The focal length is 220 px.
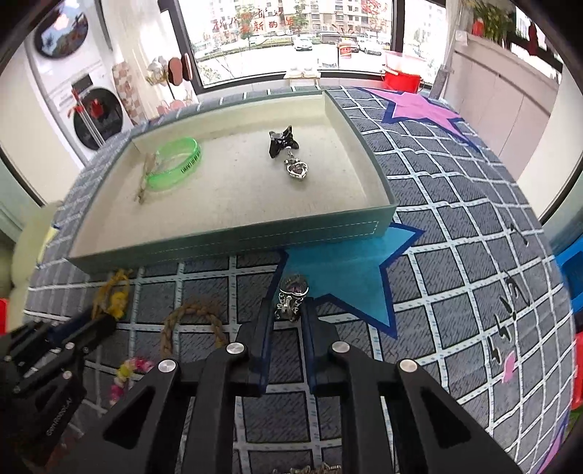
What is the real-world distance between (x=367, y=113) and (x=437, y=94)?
1.870 meters

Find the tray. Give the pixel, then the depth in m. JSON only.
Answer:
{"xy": [233, 241], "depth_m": 0.142}

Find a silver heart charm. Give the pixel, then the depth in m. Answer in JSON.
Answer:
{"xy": [297, 170], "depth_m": 0.192}

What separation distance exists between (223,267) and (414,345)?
141 millimetres

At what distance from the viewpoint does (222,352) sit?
0.071 m

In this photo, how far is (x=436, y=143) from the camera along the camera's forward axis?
0.218 m

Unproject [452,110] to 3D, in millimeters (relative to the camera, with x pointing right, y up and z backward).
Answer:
(329, 273, -283)

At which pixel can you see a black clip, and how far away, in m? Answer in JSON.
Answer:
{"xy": [281, 142], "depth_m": 0.207}

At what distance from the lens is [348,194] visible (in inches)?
7.06

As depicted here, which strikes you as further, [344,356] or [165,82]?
[165,82]

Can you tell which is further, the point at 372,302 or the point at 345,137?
the point at 345,137

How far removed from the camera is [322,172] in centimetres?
19.6

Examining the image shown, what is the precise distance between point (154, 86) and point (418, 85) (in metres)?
2.075

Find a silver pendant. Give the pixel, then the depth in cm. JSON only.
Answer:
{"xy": [292, 292], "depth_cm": 13.4}

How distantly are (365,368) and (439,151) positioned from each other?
10.63 inches

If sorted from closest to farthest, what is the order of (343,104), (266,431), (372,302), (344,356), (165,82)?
(344,356) < (266,431) < (372,302) < (343,104) < (165,82)

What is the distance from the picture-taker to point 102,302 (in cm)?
15.0

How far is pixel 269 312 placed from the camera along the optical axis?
10.2 centimetres

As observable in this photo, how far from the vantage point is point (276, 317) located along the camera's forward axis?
132 millimetres

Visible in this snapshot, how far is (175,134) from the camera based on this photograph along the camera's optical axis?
0.830ft

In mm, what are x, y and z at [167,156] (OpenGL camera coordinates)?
(-150, 118, -240)
